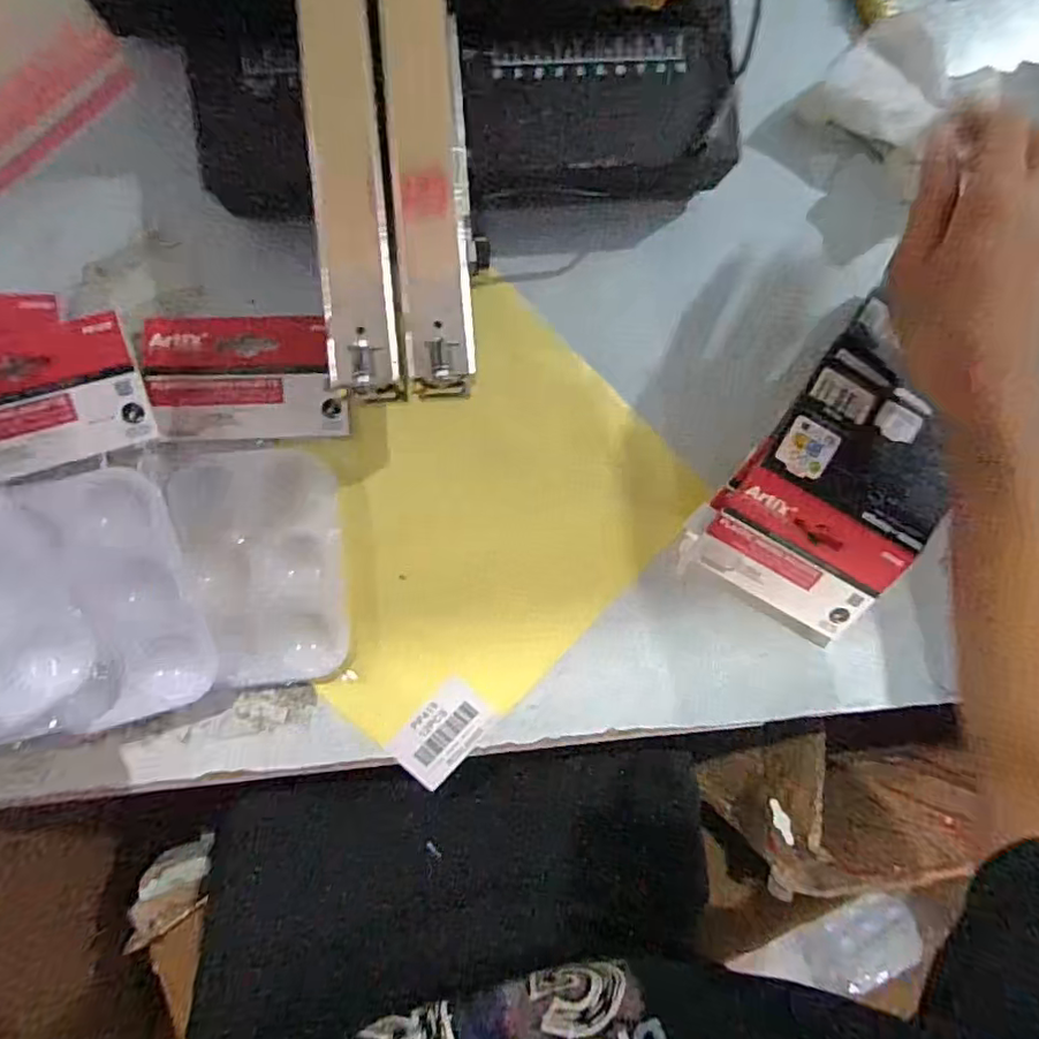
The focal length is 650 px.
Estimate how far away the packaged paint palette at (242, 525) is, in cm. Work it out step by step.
Opposite edges: (230, 318), (301, 681)
Real size: about 19.3 cm
Apparent size = sqrt((301 - 230)^2 + (681 - 318)^2) = 370 px
Depth = focal length * real size / apparent size = 650 * 19.3 / 370 = 33.9 cm
